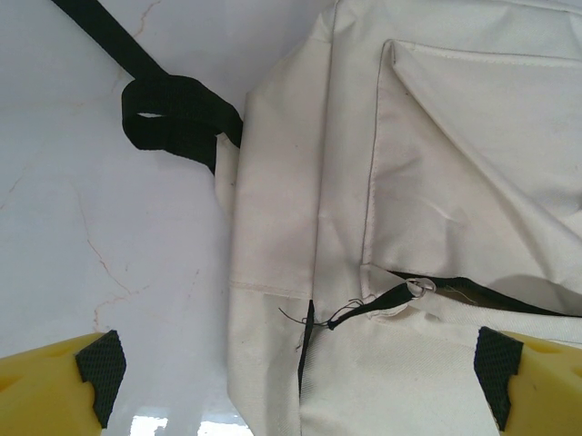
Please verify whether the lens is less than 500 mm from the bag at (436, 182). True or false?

True.

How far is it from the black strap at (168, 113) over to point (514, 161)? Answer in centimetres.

21.4 cm or so.

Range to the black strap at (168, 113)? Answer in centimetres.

Its depth is about 20.9 cm.

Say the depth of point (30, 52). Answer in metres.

Roughly 0.250 m.

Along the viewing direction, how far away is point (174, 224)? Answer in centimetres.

Point (174, 224) sits about 25.6 cm away.

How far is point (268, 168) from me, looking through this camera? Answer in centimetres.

It's 23.1 cm away.

